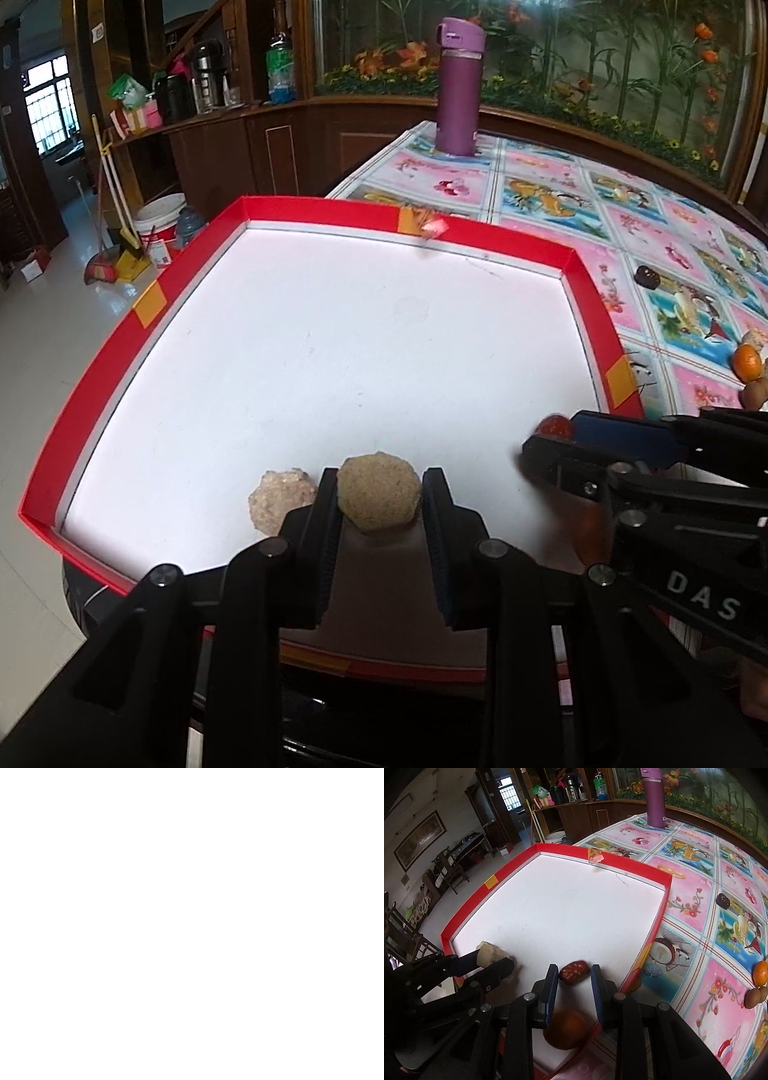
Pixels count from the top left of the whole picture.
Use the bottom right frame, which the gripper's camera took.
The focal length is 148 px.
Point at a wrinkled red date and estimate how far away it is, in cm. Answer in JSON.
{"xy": [574, 974], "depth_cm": 12.0}
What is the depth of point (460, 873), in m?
2.330
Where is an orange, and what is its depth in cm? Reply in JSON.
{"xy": [565, 1029], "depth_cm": 8.2}
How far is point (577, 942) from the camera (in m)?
0.153
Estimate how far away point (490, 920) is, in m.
0.200
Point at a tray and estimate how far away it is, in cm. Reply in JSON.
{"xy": [658, 920], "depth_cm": 12.7}
